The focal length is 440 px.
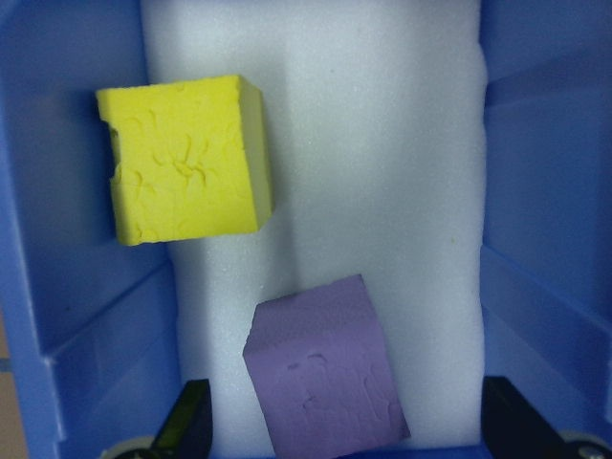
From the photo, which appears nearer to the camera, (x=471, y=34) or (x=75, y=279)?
(x=75, y=279)

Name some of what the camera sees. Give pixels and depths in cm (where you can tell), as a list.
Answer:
- purple block (330, 378)
- yellow block (182, 158): 16.4 cm

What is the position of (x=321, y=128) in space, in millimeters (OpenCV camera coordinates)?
(6, -48, 212)

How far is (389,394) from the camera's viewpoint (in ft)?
0.60

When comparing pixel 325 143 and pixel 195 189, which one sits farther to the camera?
pixel 325 143

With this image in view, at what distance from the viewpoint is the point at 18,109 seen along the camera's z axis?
12.7cm

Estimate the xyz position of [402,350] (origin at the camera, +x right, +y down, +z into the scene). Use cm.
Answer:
(4.8, 6.3, 23.1)

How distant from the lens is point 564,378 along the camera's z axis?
6.57 inches

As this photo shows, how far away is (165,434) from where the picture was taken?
112 millimetres

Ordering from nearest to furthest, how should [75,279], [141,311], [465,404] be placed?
1. [75,279]
2. [141,311]
3. [465,404]

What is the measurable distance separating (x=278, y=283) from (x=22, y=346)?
12.0cm

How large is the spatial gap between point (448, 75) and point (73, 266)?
0.579 feet

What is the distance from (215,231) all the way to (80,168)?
5.2 centimetres

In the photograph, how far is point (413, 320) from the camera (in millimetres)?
229

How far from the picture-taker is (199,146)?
0.16 m

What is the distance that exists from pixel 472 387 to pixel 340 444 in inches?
3.45

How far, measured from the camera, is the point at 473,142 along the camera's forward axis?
21.2 centimetres

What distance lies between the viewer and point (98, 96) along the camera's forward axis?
0.16m
